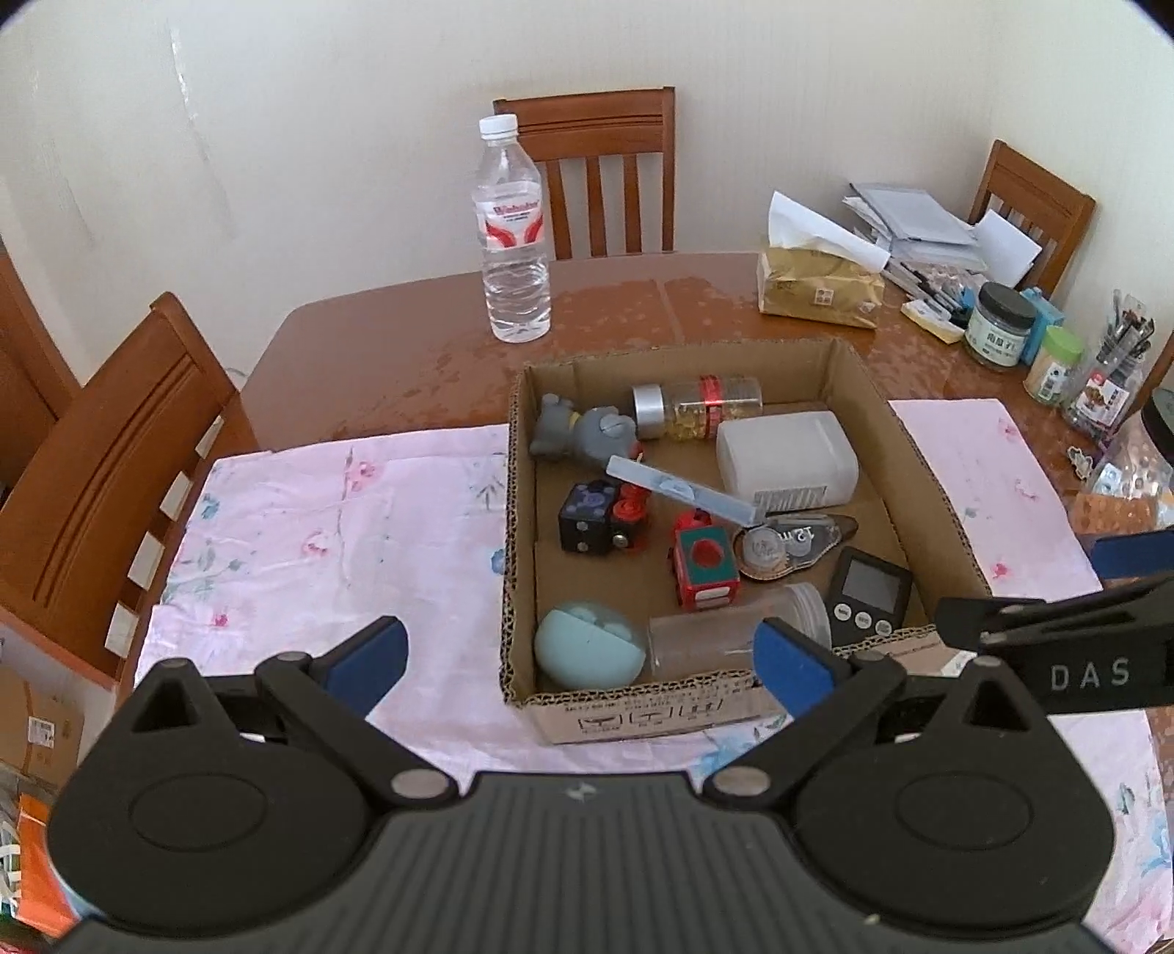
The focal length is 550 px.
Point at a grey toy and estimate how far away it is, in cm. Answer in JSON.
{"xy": [593, 435], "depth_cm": 34.8}
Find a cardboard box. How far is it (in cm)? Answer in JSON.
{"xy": [902, 511], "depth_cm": 31.6}
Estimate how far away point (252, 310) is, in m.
1.278
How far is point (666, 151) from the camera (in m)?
1.020
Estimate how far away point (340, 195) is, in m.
1.080
